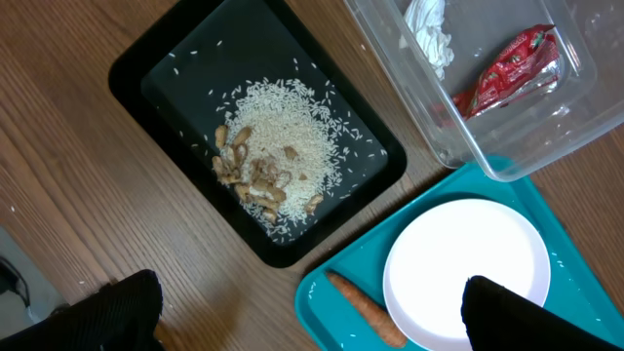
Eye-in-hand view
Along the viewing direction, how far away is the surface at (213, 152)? 355 mm.
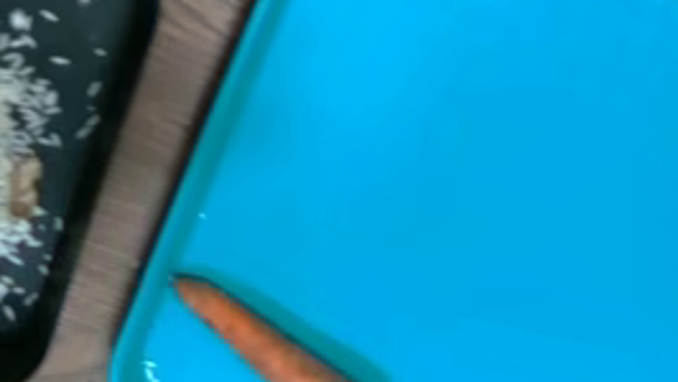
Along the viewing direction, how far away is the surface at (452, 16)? 374 mm.
